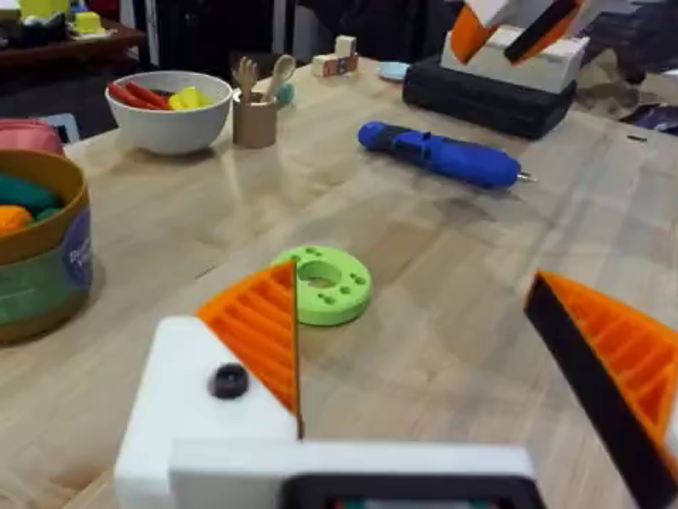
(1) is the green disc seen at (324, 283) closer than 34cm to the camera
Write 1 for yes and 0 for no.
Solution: 0
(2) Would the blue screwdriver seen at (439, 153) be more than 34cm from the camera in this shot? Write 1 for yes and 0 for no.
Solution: 1
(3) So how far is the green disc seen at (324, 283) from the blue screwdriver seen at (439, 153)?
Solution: about 27.4cm
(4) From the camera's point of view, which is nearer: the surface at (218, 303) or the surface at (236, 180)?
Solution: the surface at (218, 303)
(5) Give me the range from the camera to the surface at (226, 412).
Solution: about 12.2cm
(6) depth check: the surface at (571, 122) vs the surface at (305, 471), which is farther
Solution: the surface at (571, 122)
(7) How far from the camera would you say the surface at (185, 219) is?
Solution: about 52.0cm
